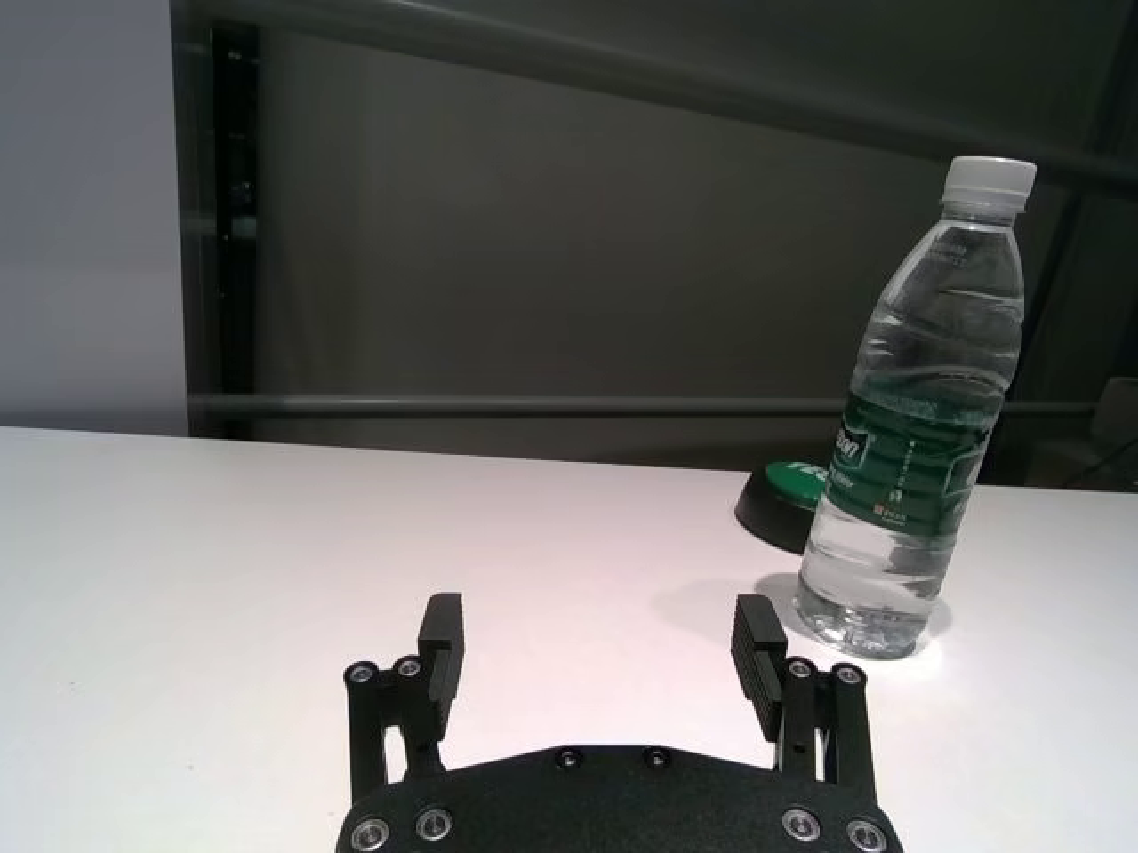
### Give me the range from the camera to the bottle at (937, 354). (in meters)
Approx. 0.280 m

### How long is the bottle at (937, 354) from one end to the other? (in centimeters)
Approx. 21.5 cm

